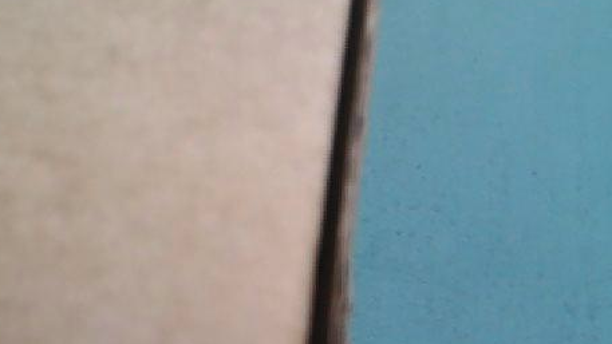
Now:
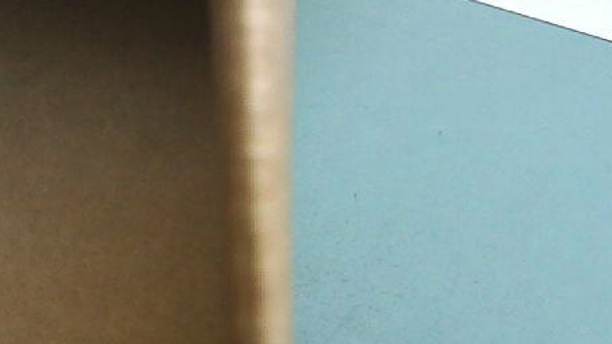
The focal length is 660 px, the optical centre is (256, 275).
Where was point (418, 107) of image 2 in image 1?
out of view
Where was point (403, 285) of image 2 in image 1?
[437, 193]
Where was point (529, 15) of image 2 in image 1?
out of view
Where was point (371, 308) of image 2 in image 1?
[401, 233]
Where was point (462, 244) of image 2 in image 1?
[501, 123]
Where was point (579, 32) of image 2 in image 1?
out of view
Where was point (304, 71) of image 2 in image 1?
out of view
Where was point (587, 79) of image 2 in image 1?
out of view
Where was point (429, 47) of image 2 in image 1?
out of view
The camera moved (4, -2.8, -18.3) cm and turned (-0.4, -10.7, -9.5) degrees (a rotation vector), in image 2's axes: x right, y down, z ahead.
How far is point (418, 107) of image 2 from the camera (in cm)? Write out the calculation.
In image 1: out of view, so can't triangulate
Depth by eye ≈ 52.3 cm
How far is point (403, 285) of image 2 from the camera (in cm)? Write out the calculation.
In image 1: (437, 193)
Lens distortion: small
Without the rotation = (437, 193) rotated by (0.4, 10.7, 9.5) degrees = (591, 226)
Disparity in x = 591 − 403 = 188 px
Pixels from centre = 591 − 256 = 335 px
Depth = (focal length × move right − pixels from centre × move ahead) / disparity = (660 × 4 − 335 × (-18.3)) / 188 = (2640 − (-6130.5)) / 188 = 8770.5 / 188 = 46.7 cm
